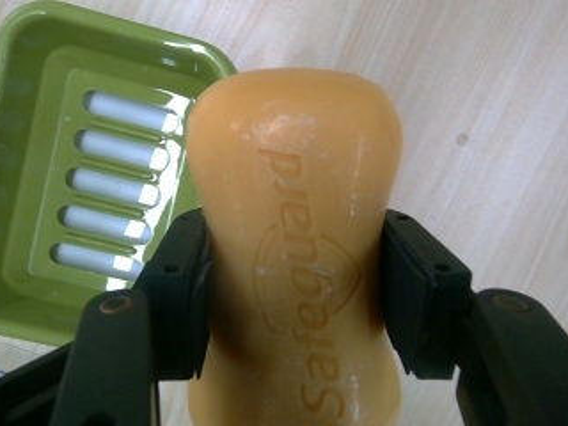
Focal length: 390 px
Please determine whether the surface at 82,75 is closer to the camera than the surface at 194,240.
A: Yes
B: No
B
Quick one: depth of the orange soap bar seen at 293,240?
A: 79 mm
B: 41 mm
A
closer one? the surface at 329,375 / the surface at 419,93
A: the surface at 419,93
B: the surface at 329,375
B
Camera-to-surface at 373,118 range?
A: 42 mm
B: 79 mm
B
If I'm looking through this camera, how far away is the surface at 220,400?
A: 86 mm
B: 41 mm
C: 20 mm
A
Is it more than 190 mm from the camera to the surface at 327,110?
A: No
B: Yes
A
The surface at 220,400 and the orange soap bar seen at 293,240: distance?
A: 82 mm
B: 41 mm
B
